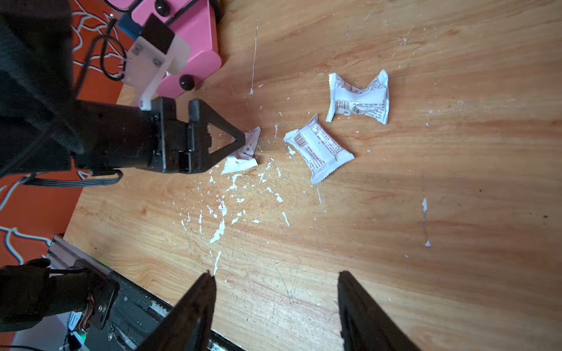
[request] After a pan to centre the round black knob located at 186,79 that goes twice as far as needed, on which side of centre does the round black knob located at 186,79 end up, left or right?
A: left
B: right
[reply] B
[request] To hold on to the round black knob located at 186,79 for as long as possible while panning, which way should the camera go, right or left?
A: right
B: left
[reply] B
